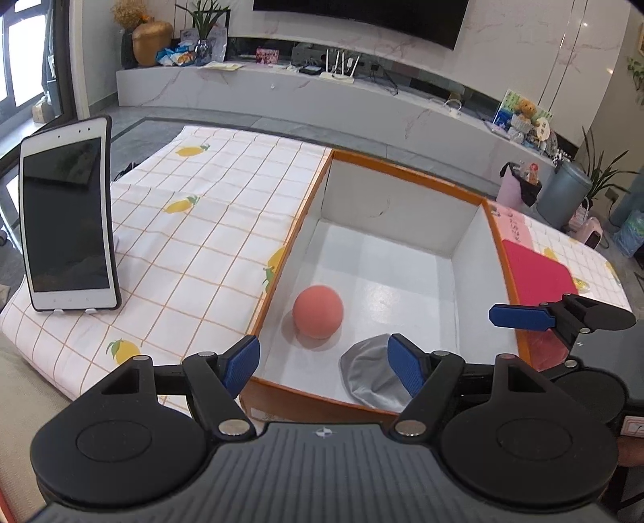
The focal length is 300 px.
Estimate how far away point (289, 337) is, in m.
0.296
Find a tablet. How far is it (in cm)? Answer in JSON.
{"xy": [69, 213], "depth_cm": 22.4}
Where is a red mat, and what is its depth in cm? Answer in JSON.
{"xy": [539, 274], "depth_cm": 26.1}
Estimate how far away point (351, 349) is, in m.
0.286
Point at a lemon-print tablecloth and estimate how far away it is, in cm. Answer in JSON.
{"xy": [193, 225], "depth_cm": 37.4}
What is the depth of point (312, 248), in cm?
38.1
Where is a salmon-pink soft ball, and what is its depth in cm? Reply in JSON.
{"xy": [318, 311], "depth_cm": 27.2}
